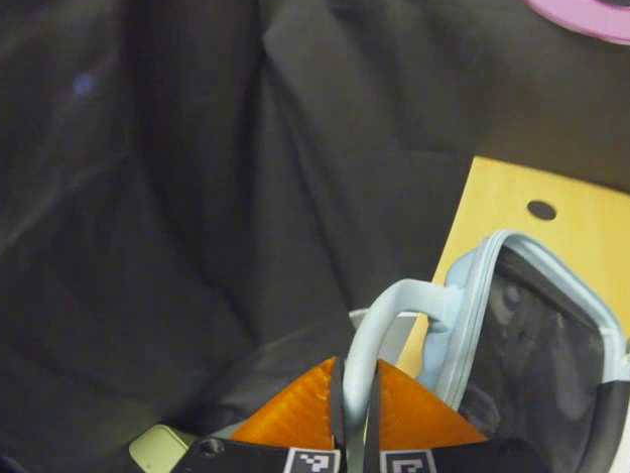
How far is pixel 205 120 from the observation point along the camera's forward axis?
0.450 metres

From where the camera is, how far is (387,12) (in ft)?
1.278

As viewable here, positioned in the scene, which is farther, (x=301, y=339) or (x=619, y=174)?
(x=301, y=339)

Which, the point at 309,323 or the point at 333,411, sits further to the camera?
the point at 309,323

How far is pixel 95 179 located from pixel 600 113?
0.761 meters

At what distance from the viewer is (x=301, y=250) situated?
74.8 cm

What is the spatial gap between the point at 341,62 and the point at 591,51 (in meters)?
0.423

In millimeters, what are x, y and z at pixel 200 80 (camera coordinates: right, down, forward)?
(-178, -256, 404)

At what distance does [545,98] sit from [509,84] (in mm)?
68

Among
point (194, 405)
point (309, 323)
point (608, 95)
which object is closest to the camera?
point (608, 95)

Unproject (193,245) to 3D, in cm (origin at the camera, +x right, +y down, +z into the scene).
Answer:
(-21.6, 1.9, 54.0)

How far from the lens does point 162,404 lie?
1.932ft

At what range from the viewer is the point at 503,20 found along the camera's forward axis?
31.1 cm

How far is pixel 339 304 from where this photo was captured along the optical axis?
0.920 metres

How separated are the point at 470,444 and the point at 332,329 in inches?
36.67

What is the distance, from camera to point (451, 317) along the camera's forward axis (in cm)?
15.8

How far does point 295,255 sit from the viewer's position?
0.749m

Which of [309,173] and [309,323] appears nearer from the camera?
[309,173]

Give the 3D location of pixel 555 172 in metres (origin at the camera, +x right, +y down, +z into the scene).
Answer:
(0.454, -0.138, 0.478)

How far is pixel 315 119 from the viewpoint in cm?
56.9

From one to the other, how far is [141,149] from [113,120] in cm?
6.8

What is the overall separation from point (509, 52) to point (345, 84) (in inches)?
11.47

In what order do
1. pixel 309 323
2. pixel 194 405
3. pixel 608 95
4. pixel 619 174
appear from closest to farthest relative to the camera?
1. pixel 608 95
2. pixel 619 174
3. pixel 194 405
4. pixel 309 323
